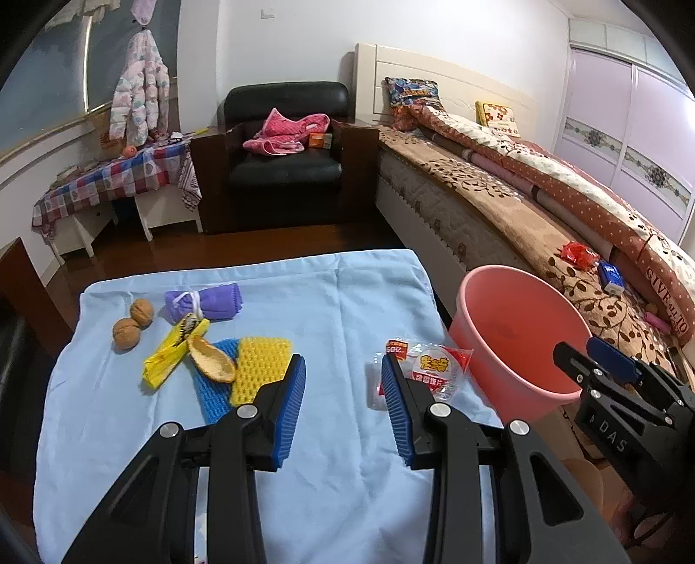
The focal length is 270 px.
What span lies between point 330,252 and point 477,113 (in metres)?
1.715

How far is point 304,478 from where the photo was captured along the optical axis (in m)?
0.178

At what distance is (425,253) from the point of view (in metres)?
0.964

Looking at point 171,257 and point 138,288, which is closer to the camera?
point 138,288

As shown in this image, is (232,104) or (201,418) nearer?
(201,418)

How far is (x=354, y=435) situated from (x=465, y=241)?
2.227 ft

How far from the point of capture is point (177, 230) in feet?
4.448

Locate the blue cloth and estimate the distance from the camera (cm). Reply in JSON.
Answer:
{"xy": [303, 295], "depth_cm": 32.5}

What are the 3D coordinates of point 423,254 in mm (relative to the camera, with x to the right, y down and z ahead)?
(297, -152, 988)

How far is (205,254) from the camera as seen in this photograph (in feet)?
3.944

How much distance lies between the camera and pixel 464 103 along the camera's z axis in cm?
152.5

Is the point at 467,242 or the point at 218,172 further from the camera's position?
the point at 218,172

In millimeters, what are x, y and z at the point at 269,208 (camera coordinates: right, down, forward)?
(-389, -436, 1275)

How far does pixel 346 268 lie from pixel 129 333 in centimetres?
28.6

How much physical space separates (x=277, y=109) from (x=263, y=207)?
0.693m

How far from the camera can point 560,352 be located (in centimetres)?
14.1

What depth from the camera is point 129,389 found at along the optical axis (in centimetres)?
20.5

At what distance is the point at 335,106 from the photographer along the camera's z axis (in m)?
1.409
